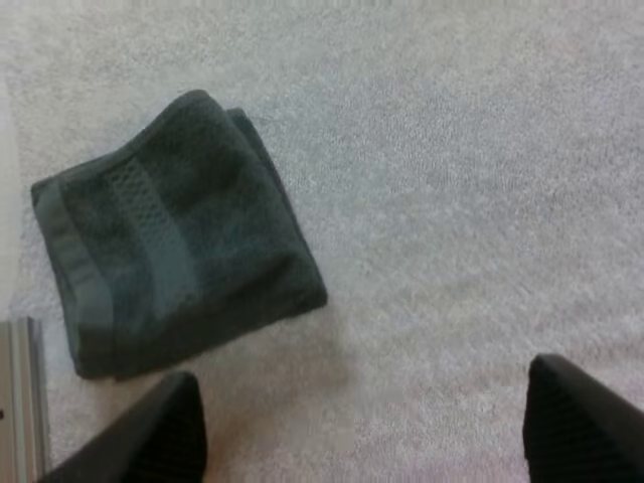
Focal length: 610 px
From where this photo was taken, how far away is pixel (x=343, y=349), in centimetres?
around 37.4 cm
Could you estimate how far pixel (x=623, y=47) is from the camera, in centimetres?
around 43.0 cm
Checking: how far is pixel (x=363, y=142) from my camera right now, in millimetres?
around 422 mm
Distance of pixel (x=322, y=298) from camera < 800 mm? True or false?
true
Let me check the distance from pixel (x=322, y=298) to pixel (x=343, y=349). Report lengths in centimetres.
around 3.4 cm
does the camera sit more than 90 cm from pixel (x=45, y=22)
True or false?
false
